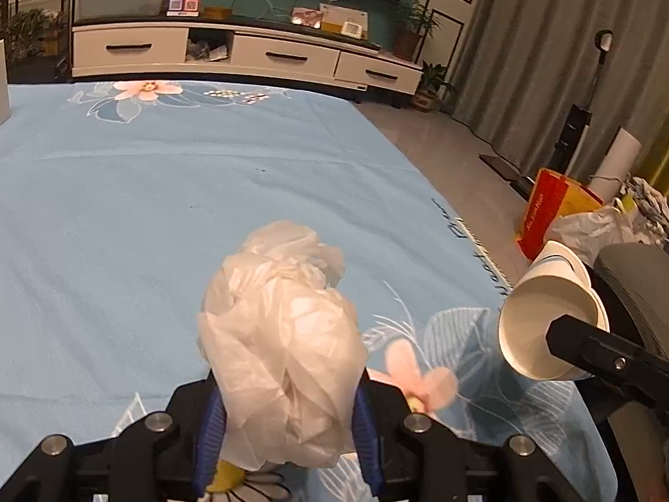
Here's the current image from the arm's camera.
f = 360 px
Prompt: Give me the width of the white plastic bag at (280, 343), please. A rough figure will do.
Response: roughly 2 inches

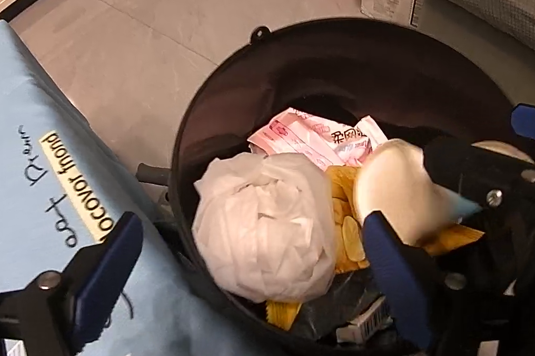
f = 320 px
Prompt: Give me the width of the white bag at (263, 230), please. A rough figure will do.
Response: roughly 2 inches

